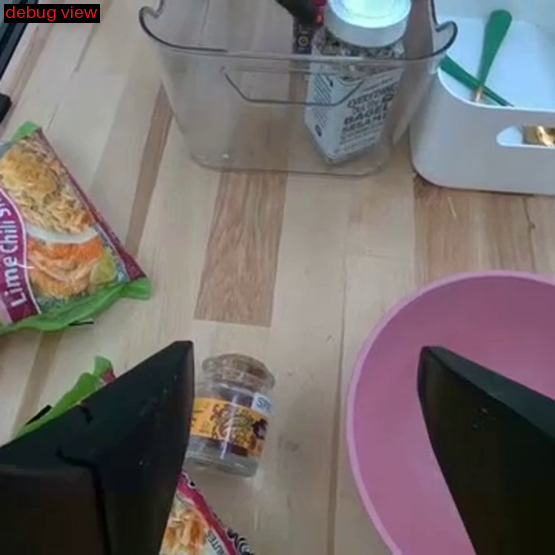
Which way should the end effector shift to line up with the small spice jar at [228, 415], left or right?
left
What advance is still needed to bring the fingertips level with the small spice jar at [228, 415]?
4 inches
